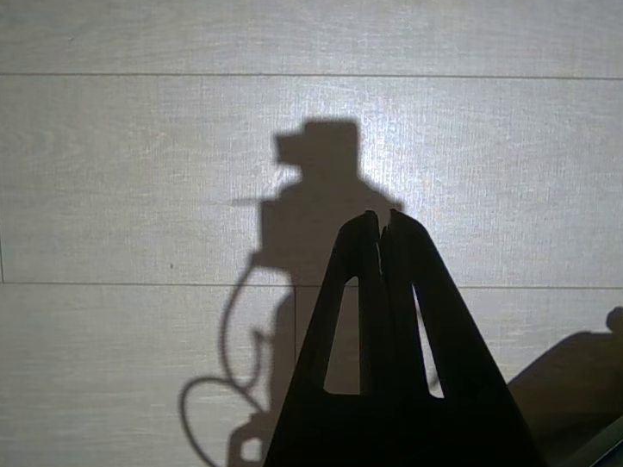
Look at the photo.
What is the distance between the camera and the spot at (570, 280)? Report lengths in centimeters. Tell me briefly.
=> Seen from the camera, the spot at (570, 280) lies at a depth of 53.0cm.
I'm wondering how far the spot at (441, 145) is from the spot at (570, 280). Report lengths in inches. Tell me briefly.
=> A string stretched from the spot at (570, 280) to the spot at (441, 145) would measure 7.2in.
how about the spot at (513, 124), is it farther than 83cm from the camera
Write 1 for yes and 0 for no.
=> 0
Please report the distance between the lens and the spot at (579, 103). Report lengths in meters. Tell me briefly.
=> The spot at (579, 103) sits 0.514m from the camera.
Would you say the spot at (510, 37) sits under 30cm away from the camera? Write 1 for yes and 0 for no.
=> 0
